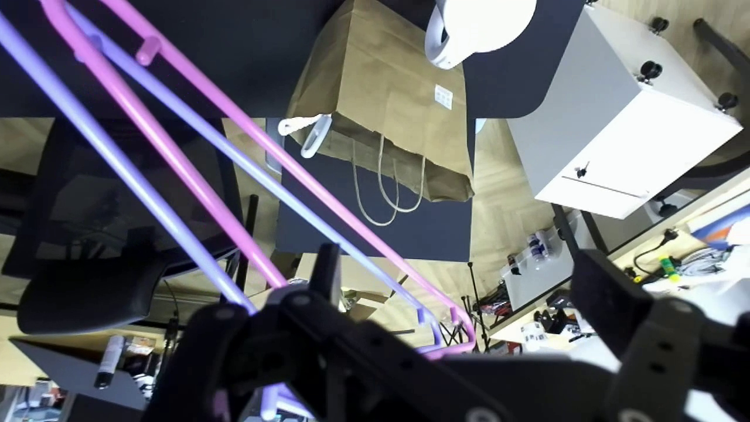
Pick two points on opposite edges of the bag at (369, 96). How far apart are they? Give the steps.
Actual size ≈ 29.0 cm
Endpoints: (309, 58), (469, 158)
Size in pixels = √((469 − 309)² + (158 − 58)²) = 189 px
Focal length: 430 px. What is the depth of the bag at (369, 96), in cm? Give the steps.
Depth = focal length × actual size / size in pixels = 430 × 29.0 / 189 = 66.0 cm
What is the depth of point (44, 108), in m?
0.859
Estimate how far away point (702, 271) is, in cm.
160.1
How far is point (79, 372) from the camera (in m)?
1.657
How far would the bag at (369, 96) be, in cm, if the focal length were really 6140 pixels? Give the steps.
Depth = focal length × actual size / size in pixels = 6140 × 29.0 / 189 = 942.1 cm
